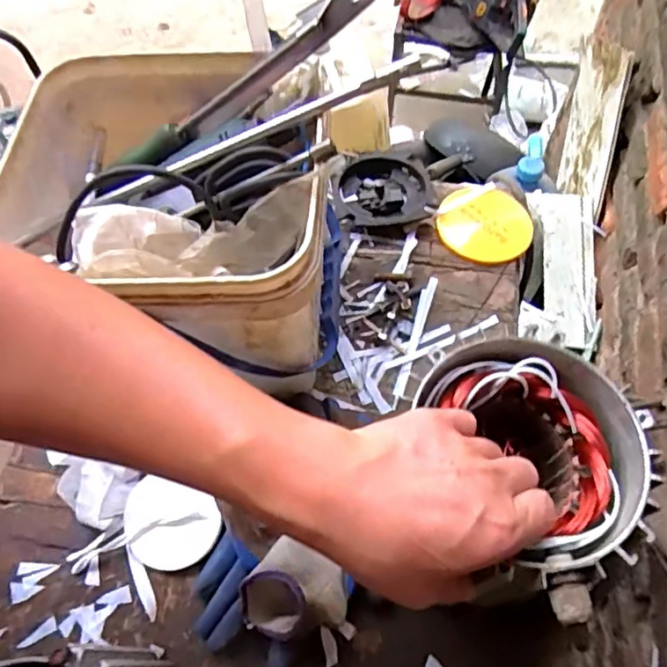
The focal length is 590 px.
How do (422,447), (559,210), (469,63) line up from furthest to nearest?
(469,63), (559,210), (422,447)

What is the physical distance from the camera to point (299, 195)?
0.349 meters

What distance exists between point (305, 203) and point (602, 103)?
0.748 meters

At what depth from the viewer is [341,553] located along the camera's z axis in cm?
25.2

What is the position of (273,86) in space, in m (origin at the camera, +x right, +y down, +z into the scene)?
(-0.040, -0.165, 0.392)

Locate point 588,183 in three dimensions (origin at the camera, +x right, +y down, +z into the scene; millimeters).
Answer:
(414, -244, 953)

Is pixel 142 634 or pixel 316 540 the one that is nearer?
pixel 316 540

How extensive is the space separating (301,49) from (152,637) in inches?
16.26

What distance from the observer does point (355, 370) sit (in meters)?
0.516

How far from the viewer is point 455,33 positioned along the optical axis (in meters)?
1.460

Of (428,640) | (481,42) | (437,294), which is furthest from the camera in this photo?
(481,42)

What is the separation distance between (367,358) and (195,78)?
0.855 feet

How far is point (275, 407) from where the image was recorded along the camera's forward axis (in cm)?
26.7

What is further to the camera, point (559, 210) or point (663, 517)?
point (559, 210)

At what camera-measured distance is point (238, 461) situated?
0.796ft

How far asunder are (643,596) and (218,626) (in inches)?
20.25

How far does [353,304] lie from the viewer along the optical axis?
21.32 inches

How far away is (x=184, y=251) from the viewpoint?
383 mm

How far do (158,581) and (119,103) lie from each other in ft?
1.145

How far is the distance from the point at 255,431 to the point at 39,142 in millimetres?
267

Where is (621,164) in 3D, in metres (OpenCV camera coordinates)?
(0.424, -0.248, 0.865)

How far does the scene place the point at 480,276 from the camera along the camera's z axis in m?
0.543

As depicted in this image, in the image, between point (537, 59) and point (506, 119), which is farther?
point (537, 59)
